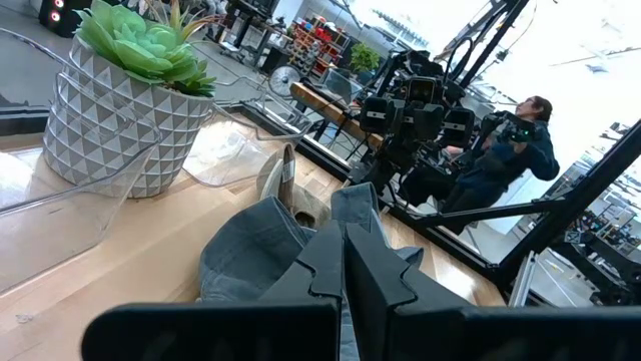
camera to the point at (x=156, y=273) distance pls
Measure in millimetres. The depth of the point at (x=156, y=273) is 282 mm.
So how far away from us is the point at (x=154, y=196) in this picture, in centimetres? The camera sees the point at (x=154, y=196) at a depth of 36.7 cm.
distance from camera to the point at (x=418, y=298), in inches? The camera sees the point at (x=418, y=298) at a depth of 2.4 in.
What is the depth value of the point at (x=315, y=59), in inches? In this image, the depth of the point at (x=315, y=59) is roughly 182.6 in.
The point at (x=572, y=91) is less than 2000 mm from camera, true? No
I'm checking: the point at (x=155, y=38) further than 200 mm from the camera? Yes
